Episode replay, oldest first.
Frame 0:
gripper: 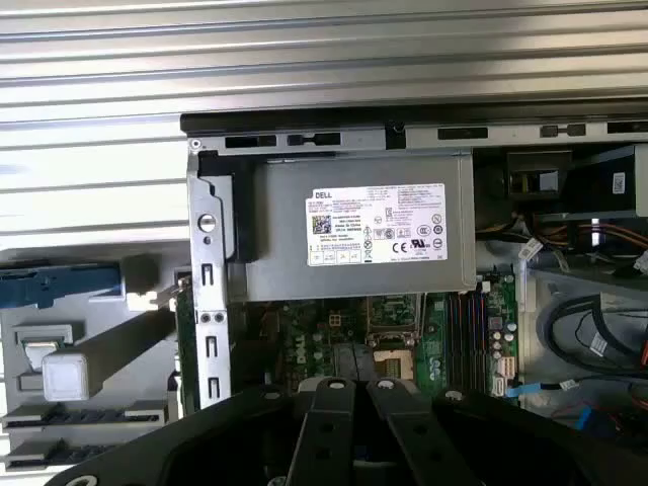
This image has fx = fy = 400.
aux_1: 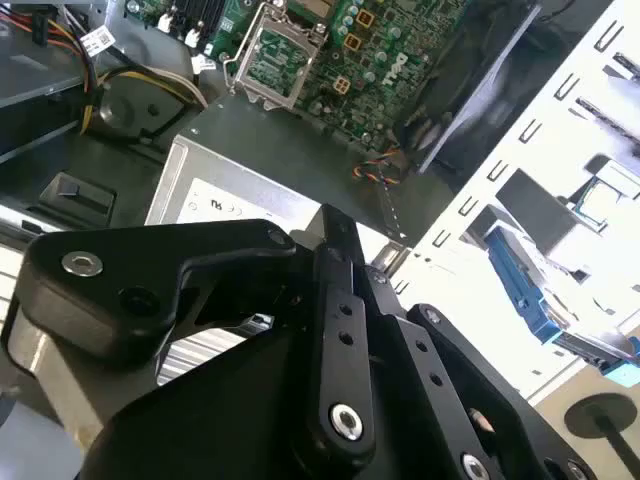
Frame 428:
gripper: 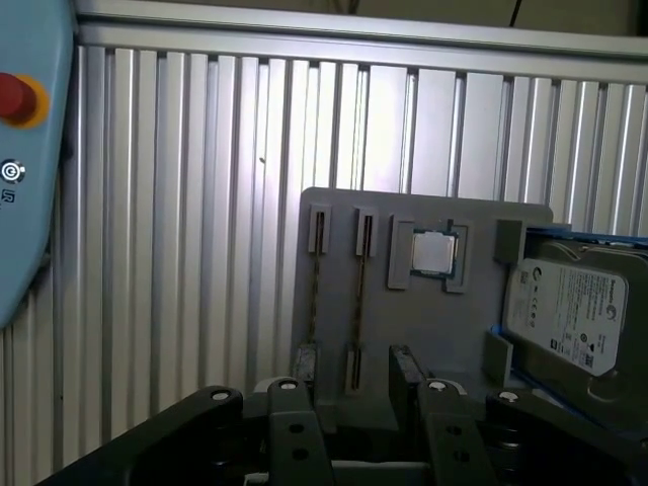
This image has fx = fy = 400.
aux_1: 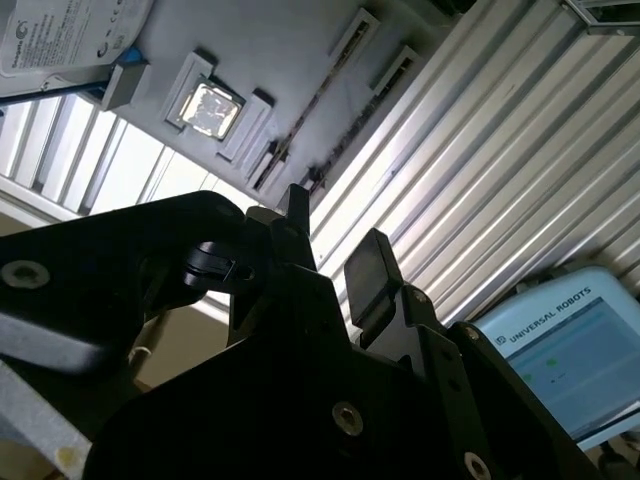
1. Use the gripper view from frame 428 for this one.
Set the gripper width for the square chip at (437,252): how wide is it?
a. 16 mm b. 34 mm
b
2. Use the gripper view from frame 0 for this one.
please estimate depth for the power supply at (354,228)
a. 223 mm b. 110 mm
a
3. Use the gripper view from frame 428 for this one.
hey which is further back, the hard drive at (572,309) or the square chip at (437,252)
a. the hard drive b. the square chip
b
